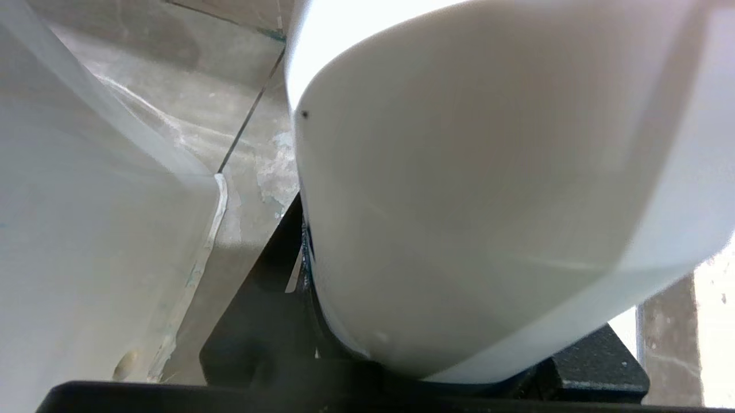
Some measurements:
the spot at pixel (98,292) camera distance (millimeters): 195
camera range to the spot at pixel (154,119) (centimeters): 33
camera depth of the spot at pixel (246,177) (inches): 13
